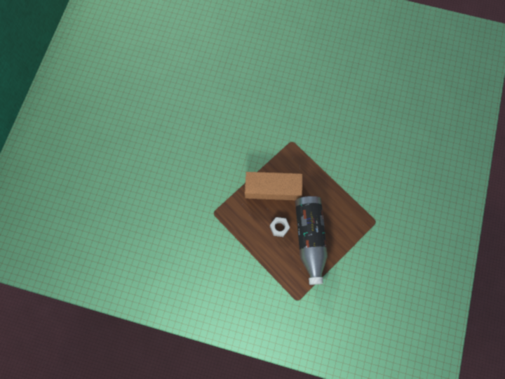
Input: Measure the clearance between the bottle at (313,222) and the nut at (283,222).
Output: 0.7 inches
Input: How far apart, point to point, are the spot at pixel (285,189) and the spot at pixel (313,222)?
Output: 3.9 inches
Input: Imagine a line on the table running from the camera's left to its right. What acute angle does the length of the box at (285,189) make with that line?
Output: 2 degrees
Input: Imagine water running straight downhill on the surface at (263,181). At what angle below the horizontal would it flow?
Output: 0 degrees
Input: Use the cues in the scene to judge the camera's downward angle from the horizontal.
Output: 74 degrees
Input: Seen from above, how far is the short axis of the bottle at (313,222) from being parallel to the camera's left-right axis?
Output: 4 degrees
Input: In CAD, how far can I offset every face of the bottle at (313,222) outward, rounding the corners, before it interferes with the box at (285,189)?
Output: 0.3 inches
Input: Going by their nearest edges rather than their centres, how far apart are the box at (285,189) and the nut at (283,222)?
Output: 1.9 inches
